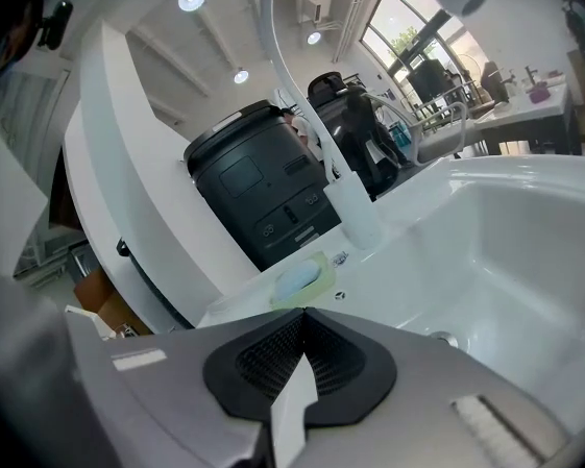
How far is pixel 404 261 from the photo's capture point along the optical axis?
0.672ft

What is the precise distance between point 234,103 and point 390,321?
6.160 metres

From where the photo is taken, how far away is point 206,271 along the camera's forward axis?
1.301 ft

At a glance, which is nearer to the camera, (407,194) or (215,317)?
(407,194)

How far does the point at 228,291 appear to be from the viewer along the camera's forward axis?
42.3 cm

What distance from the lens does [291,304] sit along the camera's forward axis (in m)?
0.241

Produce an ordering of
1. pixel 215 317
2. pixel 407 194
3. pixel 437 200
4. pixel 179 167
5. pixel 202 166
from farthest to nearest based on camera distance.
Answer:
pixel 202 166, pixel 179 167, pixel 215 317, pixel 407 194, pixel 437 200

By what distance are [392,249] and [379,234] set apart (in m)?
0.031

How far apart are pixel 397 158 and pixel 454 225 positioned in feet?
3.353

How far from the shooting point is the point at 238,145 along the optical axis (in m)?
0.600

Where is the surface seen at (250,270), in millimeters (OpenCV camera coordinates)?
(-159, 138, 587)

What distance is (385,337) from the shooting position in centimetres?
6.1

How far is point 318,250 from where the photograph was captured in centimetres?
30.0

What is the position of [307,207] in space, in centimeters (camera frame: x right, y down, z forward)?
(6.2, -11.2, 66.9)

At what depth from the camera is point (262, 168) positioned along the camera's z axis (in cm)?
62.4

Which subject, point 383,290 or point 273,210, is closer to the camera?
point 383,290

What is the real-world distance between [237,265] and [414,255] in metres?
0.512

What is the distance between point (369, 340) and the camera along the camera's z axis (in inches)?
2.40

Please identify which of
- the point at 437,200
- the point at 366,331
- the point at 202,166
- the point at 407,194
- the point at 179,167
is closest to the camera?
the point at 366,331

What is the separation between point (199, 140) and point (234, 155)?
0.151 metres

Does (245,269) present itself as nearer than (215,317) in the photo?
No

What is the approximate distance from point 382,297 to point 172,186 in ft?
2.067

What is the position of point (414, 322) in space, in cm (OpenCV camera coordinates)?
(20.0, 15.0, 19.9)
